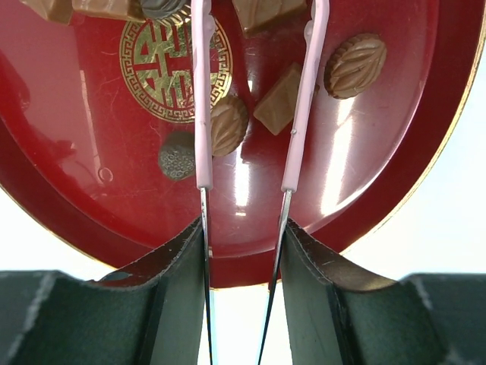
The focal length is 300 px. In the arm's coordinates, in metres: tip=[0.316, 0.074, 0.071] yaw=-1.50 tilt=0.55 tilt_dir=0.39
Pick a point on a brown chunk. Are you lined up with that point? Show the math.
Brown chunk: pixel (127, 11)
Where the gripper would land: (259, 182)
Offset right in the image: about -0.067 m
Offset up in the image: about 0.099 m
Image right, in the arm's axes = (cos(yaw), sin(yaw)) = (cos(-1.50), sin(-1.50)) = (0.071, -0.997)
Image up, in the arm's axes = (-sin(yaw), cos(yaw)) = (0.997, 0.071)
Move = offset right * image right + offset up * image up = -0.067 * (0.071, -0.997) + 0.099 * (0.997, 0.071) = (0.094, 0.074) m
New position = tip + move = (0.316, 0.074) + (0.094, 0.074) = (0.410, 0.148) m
Distance to move = sqrt(0.094^2 + 0.074^2) = 0.120 m
Lined up (within 0.02 m)? 0.120 >= 0.02, so no
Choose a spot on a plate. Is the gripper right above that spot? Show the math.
Plate: pixel (95, 93)
Where the gripper would land: (259, 182)
Offset right in the image: about -0.107 m
Offset up in the image: about 0.057 m
Image right, in the arm's axes = (cos(yaw), sin(yaw)) = (cos(-1.50), sin(-1.50)) = (0.071, -0.997)
Image up, in the arm's axes = (-sin(yaw), cos(yaw)) = (0.997, 0.071)
Move = offset right * image right + offset up * image up = -0.107 * (0.071, -0.997) + 0.057 * (0.997, 0.071) = (0.049, 0.111) m
New position = tip + move = (0.316, 0.074) + (0.049, 0.111) = (0.365, 0.185) m
Distance to move = sqrt(0.049^2 + 0.111^2) = 0.121 m
Lined up (within 0.02 m)? 0.121 >= 0.02, so no
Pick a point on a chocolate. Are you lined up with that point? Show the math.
Chocolate: pixel (355, 65)
Where the gripper would land: (259, 182)
Offset right in the image: about 0.049 m
Offset up in the image: about 0.071 m
Image right, in the arm's axes = (cos(yaw), sin(yaw)) = (cos(-1.50), sin(-1.50)) = (0.071, -0.997)
Image up, in the arm's axes = (-sin(yaw), cos(yaw)) = (0.997, 0.071)
Move = offset right * image right + offset up * image up = 0.049 * (0.071, -0.997) + 0.071 * (0.997, 0.071) = (0.074, -0.044) m
New position = tip + move = (0.316, 0.074) + (0.074, -0.044) = (0.390, 0.030) m
Distance to move = sqrt(0.074^2 + (-0.044)^2) = 0.086 m
Lined up (within 0.02 m)? 0.086 >= 0.02, so no
